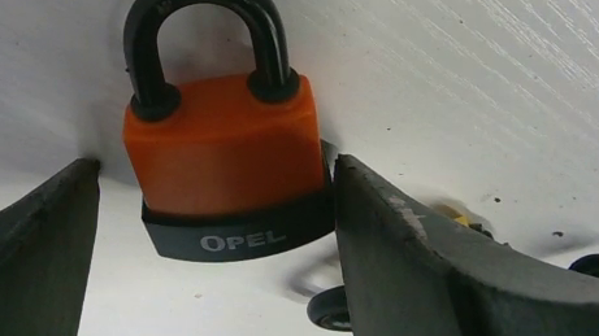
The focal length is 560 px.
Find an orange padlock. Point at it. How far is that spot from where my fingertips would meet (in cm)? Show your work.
Where the fingertips would meet: pixel (214, 161), depth ~ 14.9 cm
Orange padlock: pixel (222, 134), depth ~ 11.4 cm
Ahead = object depth - fingertip depth = 11.4 - 14.9 = -3.5 cm
Right of the fingertips ~ 0.2 cm
Down from the fingertips ~ -1.0 cm
Distance = sqrt(ahead**2 + right**2 + down**2) = sqrt((-3.5)**2 + 0.2**2 + (-1.0)**2) = 3.6 cm
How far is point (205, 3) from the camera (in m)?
0.11
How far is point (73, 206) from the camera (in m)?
0.12
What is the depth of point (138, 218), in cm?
16.5
